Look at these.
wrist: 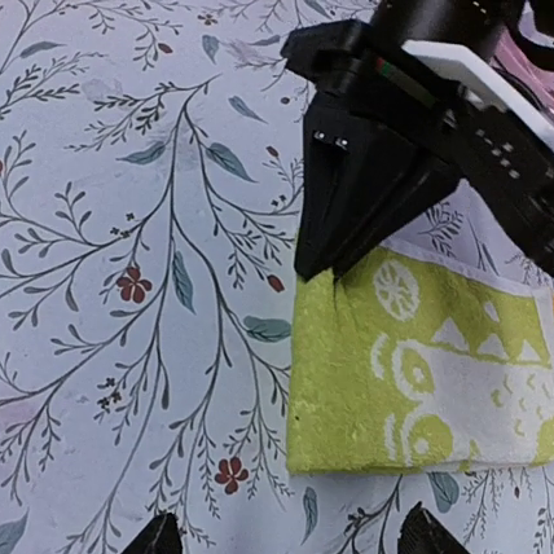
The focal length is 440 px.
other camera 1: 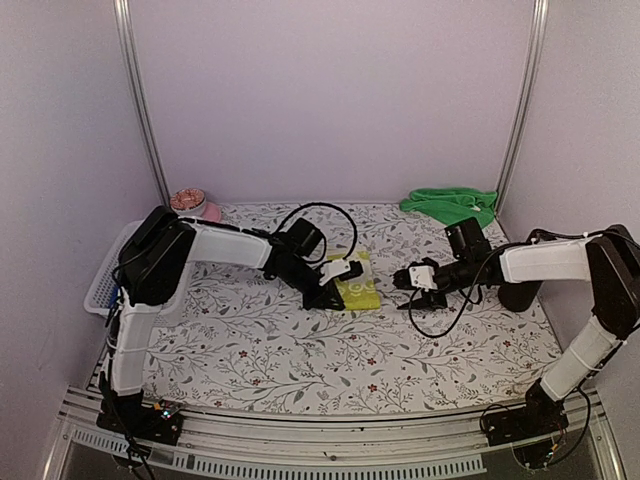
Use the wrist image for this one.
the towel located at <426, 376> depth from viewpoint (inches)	8.1
